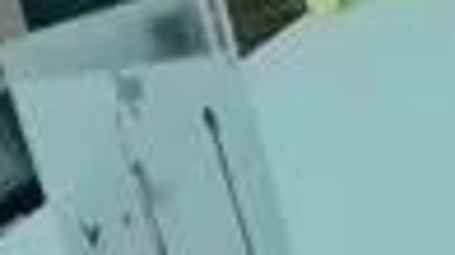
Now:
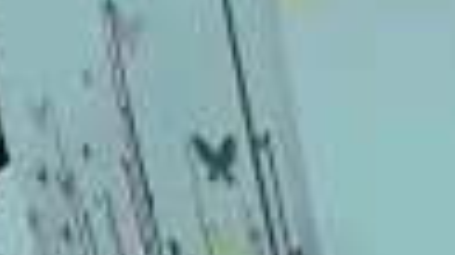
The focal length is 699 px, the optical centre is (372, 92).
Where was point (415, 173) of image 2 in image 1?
[444, 205]
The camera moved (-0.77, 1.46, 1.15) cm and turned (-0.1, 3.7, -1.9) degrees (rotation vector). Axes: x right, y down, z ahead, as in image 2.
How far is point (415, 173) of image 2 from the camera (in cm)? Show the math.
Same point in image 1: (444, 205)
Lens distortion: small
Without the rotation = (444, 205) rotated by (0.1, -3.7, 1.9) degrees = (395, 205)
Shift in y = 205 − 173 = 32 px
Pixels from centre = 205 − 92 = 113 px
Depth = (focal length × move down − pixels from centre × move ahead) ÷ shift = (699 × 1.46 − 113 × 1.15) ÷ 32 = (1020.54 − 129.95) ÷ 32 = 890.59 ÷ 32 = 27.8 cm
